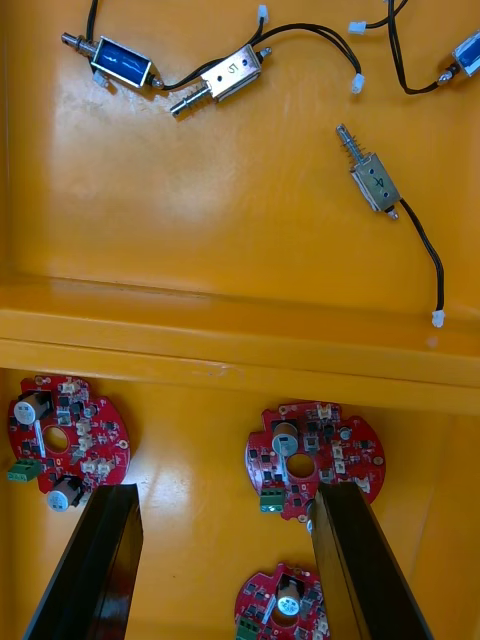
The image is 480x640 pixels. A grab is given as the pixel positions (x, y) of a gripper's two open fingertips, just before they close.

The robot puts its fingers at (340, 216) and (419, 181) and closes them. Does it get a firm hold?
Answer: Yes

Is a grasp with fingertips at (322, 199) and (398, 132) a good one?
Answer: Yes

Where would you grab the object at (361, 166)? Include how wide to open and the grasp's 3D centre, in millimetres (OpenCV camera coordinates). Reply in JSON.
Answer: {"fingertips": [[334, 185], [389, 148]], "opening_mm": 36, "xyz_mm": [75, -82, 224]}

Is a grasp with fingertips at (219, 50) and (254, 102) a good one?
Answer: Yes

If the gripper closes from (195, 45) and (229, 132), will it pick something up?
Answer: Yes

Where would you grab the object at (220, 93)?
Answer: [[197, 59], [230, 120]]

